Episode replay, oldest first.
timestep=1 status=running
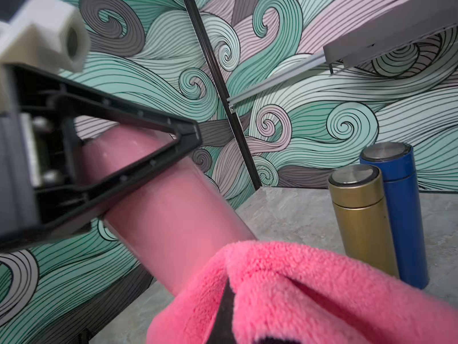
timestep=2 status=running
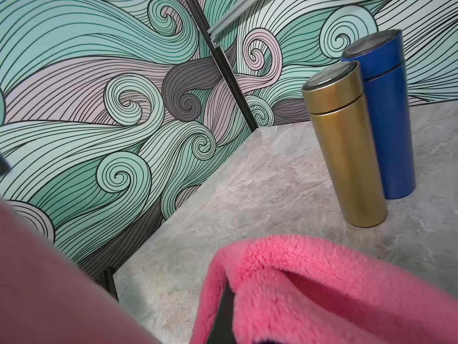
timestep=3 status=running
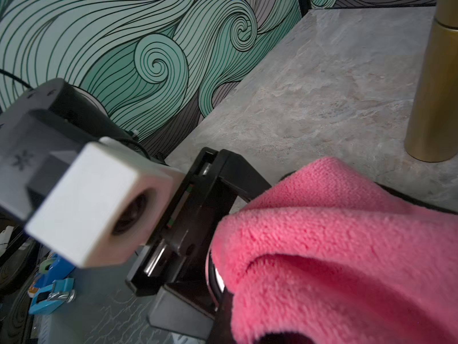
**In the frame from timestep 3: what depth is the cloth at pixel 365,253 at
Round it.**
2 in

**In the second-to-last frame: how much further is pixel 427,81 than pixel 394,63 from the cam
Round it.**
9 in

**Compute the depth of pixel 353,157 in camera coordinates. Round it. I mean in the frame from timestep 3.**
13 in

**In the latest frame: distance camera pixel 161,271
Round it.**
5 in

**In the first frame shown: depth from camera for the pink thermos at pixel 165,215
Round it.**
4 in

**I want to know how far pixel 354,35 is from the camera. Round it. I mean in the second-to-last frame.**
18 in

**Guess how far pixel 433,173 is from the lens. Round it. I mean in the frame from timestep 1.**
18 in

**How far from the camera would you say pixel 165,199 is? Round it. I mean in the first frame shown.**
4 in

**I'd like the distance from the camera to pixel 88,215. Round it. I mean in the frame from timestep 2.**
24 in

